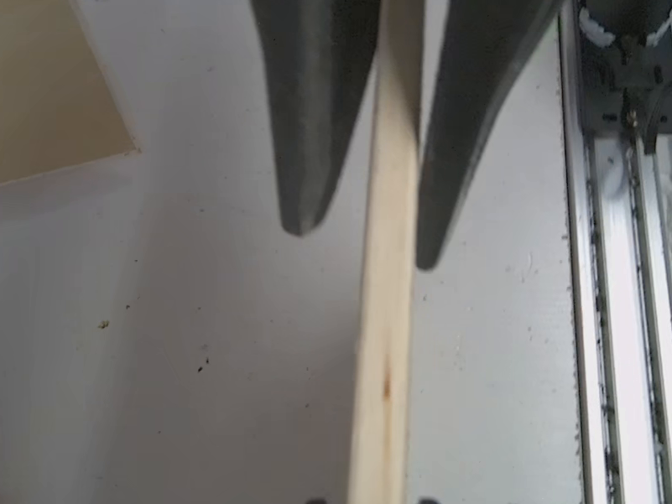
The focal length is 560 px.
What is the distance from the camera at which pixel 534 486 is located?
1.185ft

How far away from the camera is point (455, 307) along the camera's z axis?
391 millimetres

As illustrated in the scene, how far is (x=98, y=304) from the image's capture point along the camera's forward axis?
0.394 m

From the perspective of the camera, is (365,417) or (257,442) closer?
(365,417)

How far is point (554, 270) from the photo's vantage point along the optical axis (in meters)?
0.394

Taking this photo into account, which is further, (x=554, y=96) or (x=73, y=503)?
(x=554, y=96)

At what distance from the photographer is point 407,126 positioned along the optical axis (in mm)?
93

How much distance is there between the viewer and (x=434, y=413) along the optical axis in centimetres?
37.3

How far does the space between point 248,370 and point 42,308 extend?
0.501ft

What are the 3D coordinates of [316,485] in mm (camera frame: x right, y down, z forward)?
(-12, 131, 364)

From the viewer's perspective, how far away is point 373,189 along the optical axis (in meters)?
0.091

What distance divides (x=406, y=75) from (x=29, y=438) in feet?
1.242

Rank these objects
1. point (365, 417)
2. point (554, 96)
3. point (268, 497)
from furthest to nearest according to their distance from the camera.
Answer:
point (554, 96) > point (268, 497) > point (365, 417)

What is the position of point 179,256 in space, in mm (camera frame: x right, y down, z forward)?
(-111, 1, 400)

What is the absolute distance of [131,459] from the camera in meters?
0.371

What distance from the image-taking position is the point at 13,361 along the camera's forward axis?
38.7 cm

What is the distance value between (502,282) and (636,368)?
0.092 meters

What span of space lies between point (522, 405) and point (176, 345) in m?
0.226

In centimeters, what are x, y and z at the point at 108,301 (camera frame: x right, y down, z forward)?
(-15.8, 3.1, 39.4)

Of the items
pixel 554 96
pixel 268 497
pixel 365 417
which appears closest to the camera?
pixel 365 417

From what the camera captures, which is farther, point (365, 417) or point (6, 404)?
point (6, 404)
